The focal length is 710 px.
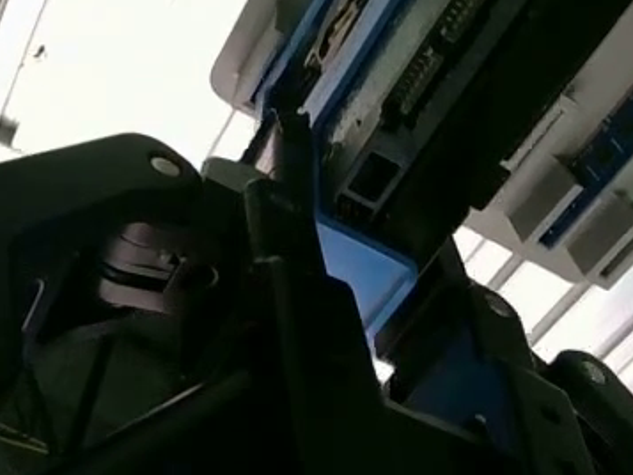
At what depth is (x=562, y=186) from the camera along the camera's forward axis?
297 mm

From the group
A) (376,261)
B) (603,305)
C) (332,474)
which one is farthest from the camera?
(603,305)

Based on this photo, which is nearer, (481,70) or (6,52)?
(481,70)

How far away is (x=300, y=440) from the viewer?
70 millimetres

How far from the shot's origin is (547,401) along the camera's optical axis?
0.097 metres

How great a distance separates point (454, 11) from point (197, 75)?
0.202 meters

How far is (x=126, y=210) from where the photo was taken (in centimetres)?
9.6

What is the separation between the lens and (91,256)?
10.0 centimetres

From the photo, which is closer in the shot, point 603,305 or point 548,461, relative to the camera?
point 548,461

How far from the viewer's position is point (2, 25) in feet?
0.923

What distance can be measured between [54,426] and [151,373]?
221 millimetres

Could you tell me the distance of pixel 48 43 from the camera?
0.286m

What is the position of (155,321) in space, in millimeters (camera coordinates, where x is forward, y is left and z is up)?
(107, 25, -13)

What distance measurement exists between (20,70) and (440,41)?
0.769 feet

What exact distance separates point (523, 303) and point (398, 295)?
259mm

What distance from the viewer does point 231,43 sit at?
28.2 cm

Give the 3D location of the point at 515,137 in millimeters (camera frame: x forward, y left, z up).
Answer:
(111, -31, 16)

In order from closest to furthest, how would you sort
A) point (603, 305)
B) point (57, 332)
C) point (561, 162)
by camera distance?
1. point (57, 332)
2. point (561, 162)
3. point (603, 305)

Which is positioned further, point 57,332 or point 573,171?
point 573,171

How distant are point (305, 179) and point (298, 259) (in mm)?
25

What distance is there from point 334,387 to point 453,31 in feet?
0.201

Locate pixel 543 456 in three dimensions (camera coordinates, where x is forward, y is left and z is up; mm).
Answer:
(85, -27, -26)

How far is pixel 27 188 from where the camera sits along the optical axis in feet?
0.288
